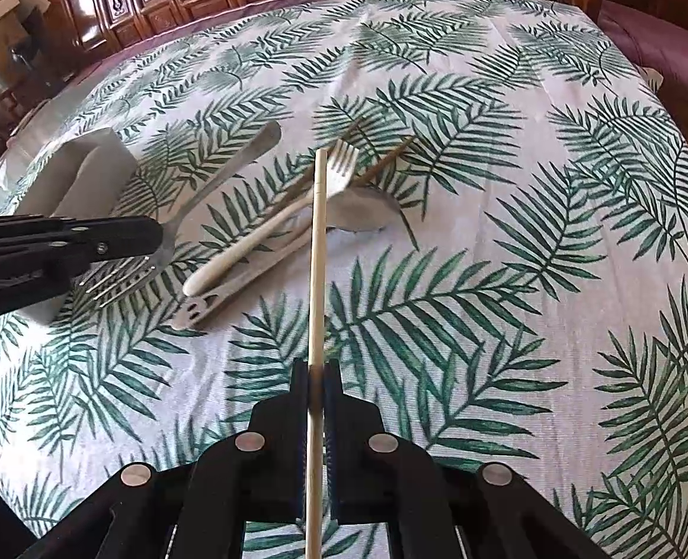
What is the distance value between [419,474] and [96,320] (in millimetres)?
268

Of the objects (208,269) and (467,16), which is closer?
(208,269)

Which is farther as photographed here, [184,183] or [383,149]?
[184,183]

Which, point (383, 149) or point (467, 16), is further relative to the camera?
point (467, 16)

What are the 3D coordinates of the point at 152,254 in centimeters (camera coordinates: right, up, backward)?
(-10.6, 1.4, -18.3)

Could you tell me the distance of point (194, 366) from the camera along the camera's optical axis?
201 millimetres

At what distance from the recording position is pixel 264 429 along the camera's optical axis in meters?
0.086

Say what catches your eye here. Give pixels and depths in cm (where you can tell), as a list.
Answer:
- metal fork (121, 280)
- pale chopstick (317, 247): 14.7 cm

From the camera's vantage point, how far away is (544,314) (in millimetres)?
177

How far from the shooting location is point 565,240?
196 millimetres

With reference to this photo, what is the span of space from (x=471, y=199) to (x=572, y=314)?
9.8cm

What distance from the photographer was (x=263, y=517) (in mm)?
66

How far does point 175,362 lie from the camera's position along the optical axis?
0.205 m

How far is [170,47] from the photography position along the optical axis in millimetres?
570

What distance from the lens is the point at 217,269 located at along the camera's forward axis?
22.4 centimetres

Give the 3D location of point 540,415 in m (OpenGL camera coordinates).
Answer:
(0.097, -0.066, -0.151)

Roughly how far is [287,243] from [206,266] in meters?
0.055
